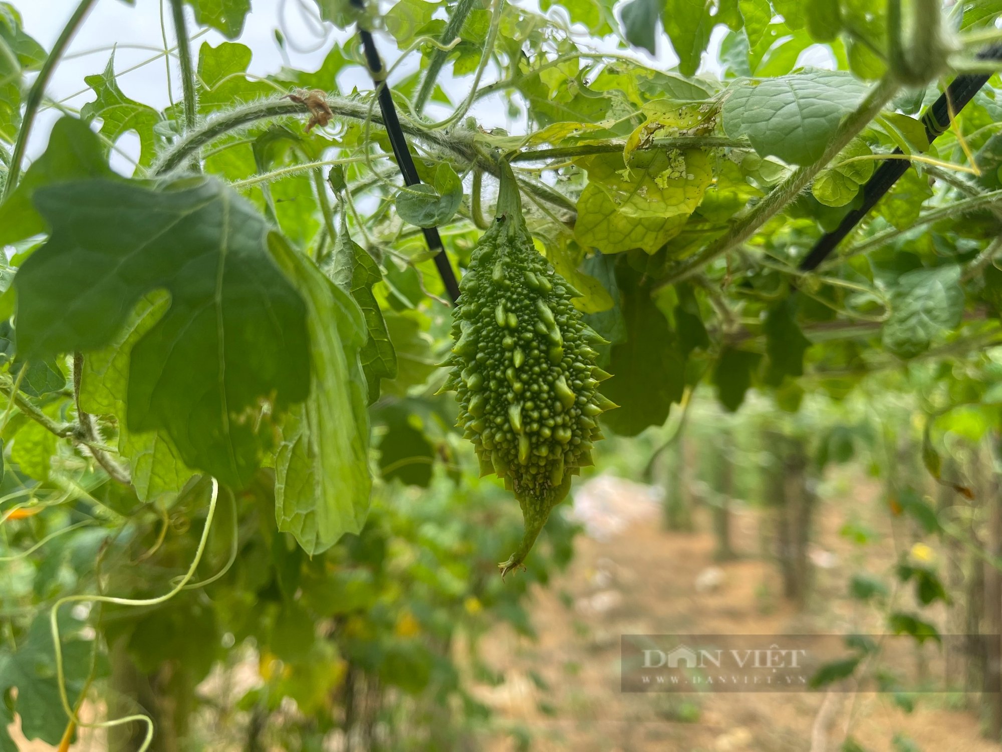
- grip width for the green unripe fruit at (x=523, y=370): 4 cm
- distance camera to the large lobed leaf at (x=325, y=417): 22 cm
